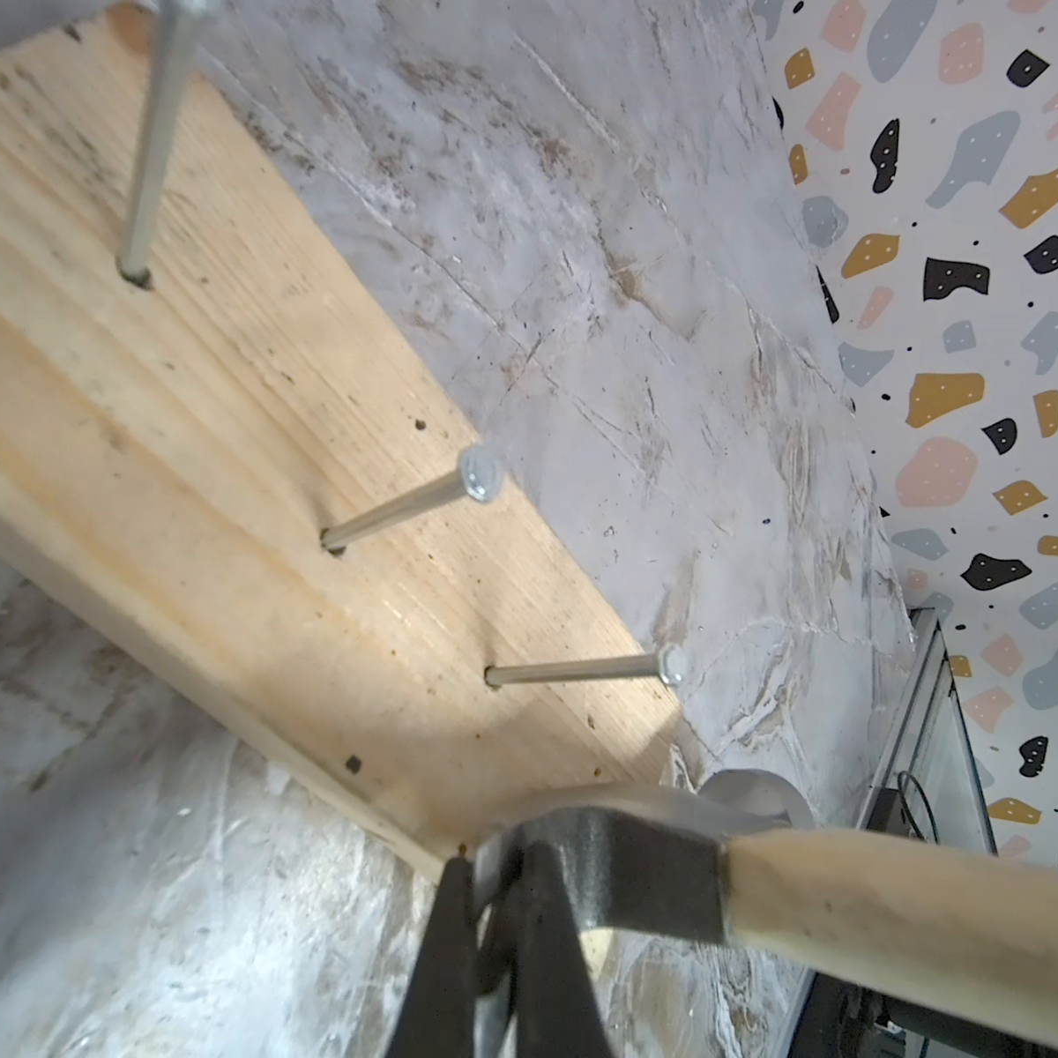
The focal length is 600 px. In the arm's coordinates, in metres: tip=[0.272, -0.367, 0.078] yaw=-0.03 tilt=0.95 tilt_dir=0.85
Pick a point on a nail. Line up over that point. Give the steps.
Nail: pixel (479, 479)
Going straight down, the gripper lands at: (295, 821)
Error right in the image ~ -0.020 m (measured in the arm's xy plane; from this camera angle, the point appears right of the landing spot)
Error up in the image ~ 0.053 m
Image right, in the arm's axes = (cos(yaw), sin(yaw)) = (cos(-0.03), sin(-0.03)) = (1.000, -0.030)
Image up, in the arm's axes = (-sin(yaw), cos(yaw)) = (0.030, 1.000)
Move = error right * image right + error up * image up = -0.020 * (1.000, -0.030) + 0.053 * (0.030, 1.000) = (-0.018, 0.054) m
Target = tip + move = (0.272, -0.367) + (-0.018, 0.054) = (0.254, -0.313) m
Distance to move = sqrt((-0.018)**2 + 0.054**2) = 0.057 m
Already lined up (within 0.02 m)? 0.057 >= 0.02, so no
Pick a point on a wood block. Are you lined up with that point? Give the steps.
Wood block: pixel (144, 438)
Going straight down, the gripper lands at: (295, 821)
Error right in the image ~ -0.048 m
Error up in the image ~ 0.066 m
Image right, in the arm's axes = (cos(yaw), sin(yaw)) = (cos(-0.03), sin(-0.03)) = (1.000, -0.030)
Image up, in the arm's axes = (-sin(yaw), cos(yaw)) = (0.030, 1.000)
Move = error right * image right + error up * image up = -0.048 * (1.000, -0.030) + 0.066 * (0.030, 1.000) = (-0.046, 0.067) m
Target = tip + move = (0.272, -0.367) + (-0.046, 0.067) = (0.226, -0.300) m
Distance to move = sqrt((-0.046)**2 + 0.067**2) = 0.081 m
Lined up (within 0.02 m)? 0.081 >= 0.02, so no
